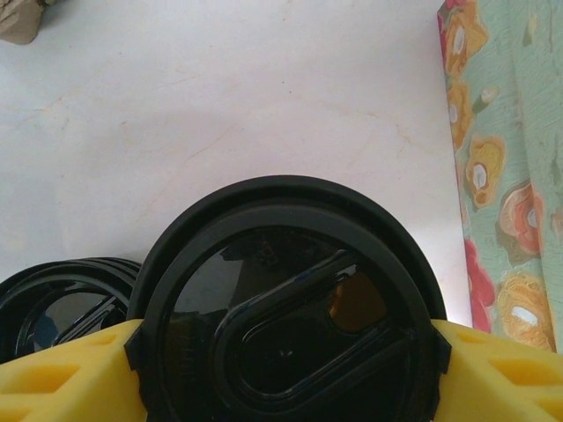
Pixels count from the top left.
Please determine how far apart the takeout coffee at column 291, row 291 and the spot at pixel column 132, row 191 are.
A. 224 mm
B. 156 mm
Answer: B.
If I'm looking through this camera, how far away is the takeout coffee at column 291, row 291?
A. 83 mm
B. 56 mm
Answer: A.
If I'm looking through this camera, how far away is the spot at pixel column 310, row 123?
A. 450 mm
B. 208 mm
Answer: B.
What's the spatial distance between the spot at pixel column 511, row 213 and the spot at pixel column 258, row 46?
A. 67 mm
B. 105 mm
C. 166 mm
Answer: C.
Does the spot at pixel column 359, row 246 appear closer to the camera than the spot at pixel column 258, row 46 in this picture?
A. No
B. Yes
Answer: B.
Assess if the spot at pixel column 401, row 84 is at a larger distance from the camera than the spot at pixel column 511, row 213.
A. Yes
B. No
Answer: A.
